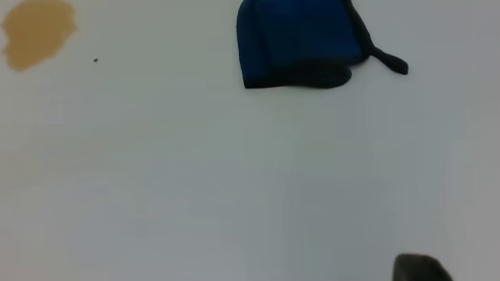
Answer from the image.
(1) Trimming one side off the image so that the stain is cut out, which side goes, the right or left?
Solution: Left.
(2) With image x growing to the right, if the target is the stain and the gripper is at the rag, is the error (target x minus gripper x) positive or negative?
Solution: Negative.
